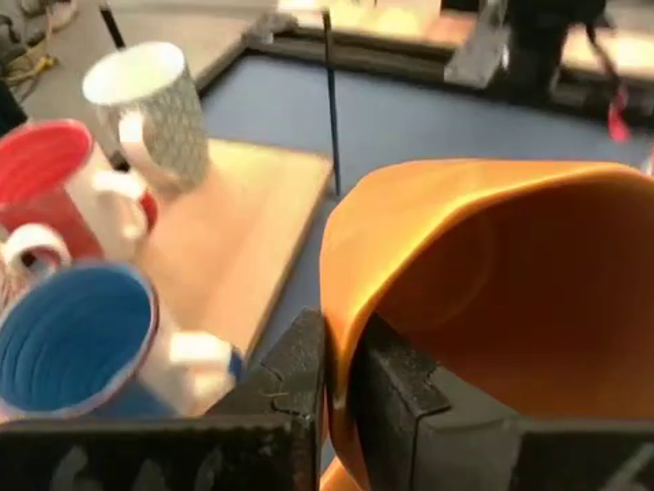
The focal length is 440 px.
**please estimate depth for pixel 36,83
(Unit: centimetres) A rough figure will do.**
228 centimetres

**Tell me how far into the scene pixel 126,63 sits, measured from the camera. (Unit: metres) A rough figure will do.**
0.35 metres

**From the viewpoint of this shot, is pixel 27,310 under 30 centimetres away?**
yes

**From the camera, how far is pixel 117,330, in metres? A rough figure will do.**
0.25 metres

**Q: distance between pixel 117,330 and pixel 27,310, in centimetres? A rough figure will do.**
5 centimetres

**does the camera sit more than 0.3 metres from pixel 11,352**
no

